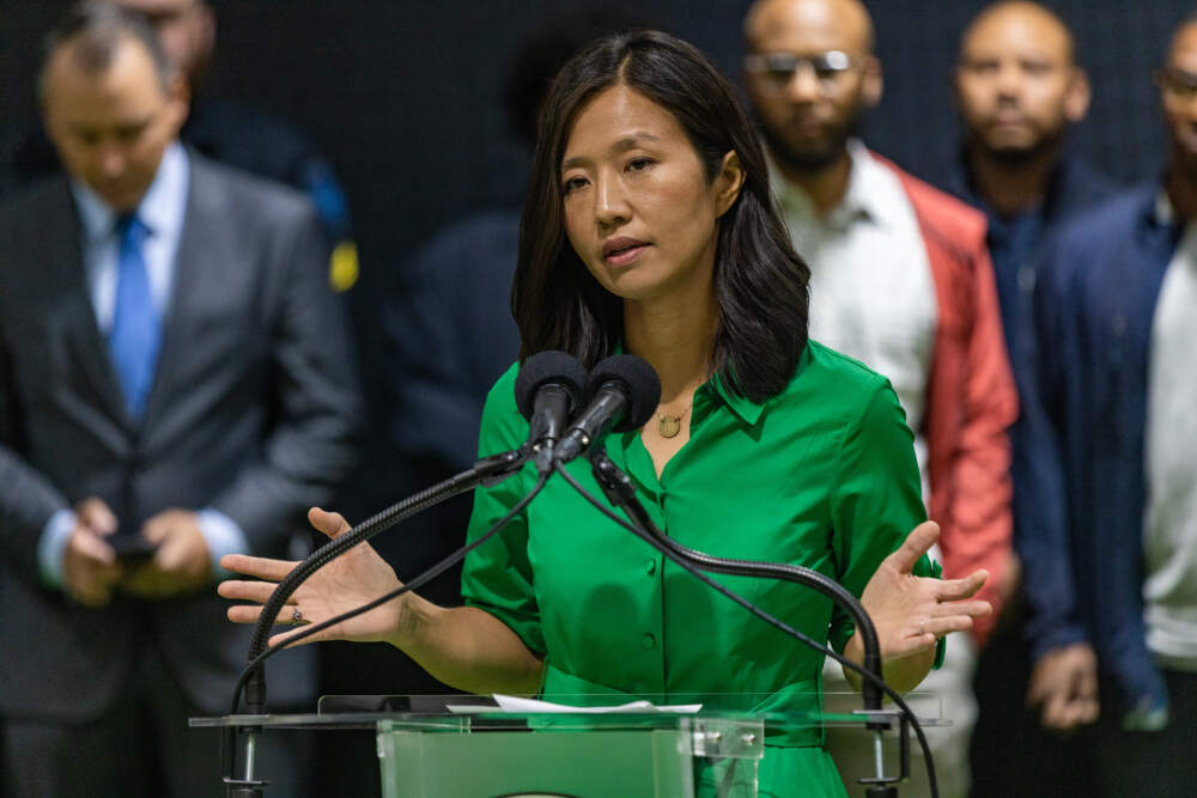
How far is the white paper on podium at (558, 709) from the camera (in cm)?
337.1
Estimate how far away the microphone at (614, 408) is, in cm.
352.5
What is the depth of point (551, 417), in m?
3.498
